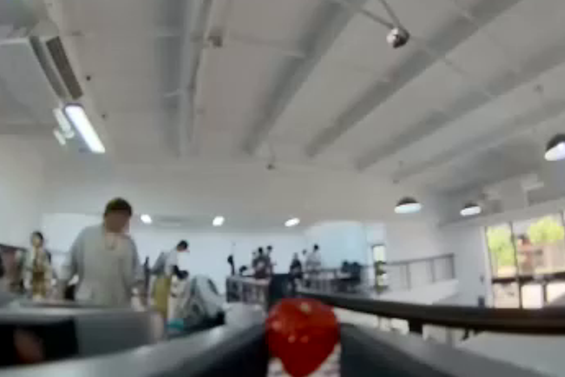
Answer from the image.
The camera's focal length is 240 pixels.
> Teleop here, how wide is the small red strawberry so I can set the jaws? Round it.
Around 1 inch, I'd say.
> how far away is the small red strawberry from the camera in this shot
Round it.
Roughly 3 inches from the viewpoint.
